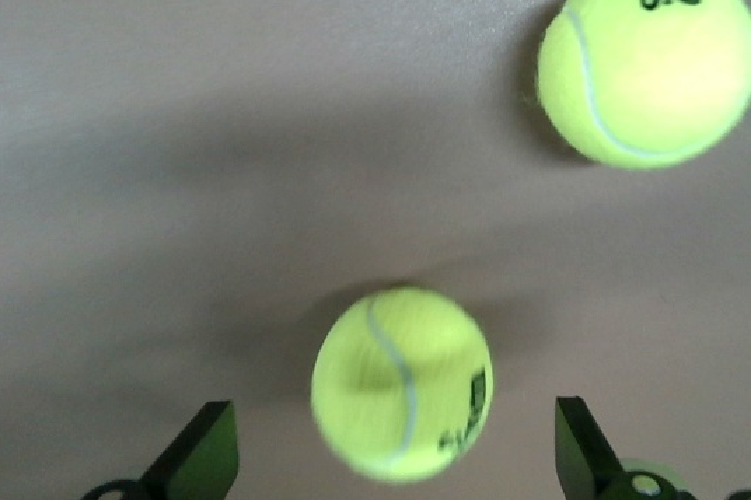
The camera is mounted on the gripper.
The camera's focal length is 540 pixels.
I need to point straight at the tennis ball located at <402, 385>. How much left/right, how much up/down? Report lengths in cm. 0.1 centimetres right, 0.3 centimetres up.
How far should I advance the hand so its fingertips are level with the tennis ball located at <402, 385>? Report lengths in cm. 1.2 centimetres.
